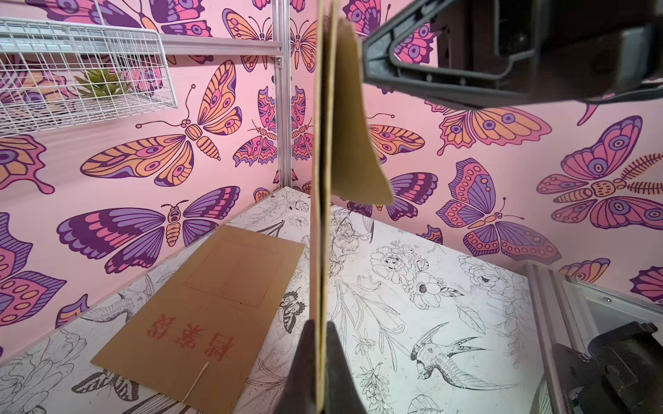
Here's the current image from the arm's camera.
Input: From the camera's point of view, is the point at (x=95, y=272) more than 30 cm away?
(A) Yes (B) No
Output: A
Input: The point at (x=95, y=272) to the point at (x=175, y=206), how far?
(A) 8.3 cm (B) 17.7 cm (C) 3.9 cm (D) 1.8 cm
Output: B
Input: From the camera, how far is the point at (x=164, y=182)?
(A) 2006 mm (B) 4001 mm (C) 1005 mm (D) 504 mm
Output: D
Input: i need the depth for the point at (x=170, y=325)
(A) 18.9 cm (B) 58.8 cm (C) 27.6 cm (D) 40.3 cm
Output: D
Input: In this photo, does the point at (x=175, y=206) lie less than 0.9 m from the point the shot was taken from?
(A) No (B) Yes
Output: B
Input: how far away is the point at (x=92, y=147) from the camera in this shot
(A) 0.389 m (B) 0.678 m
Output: A
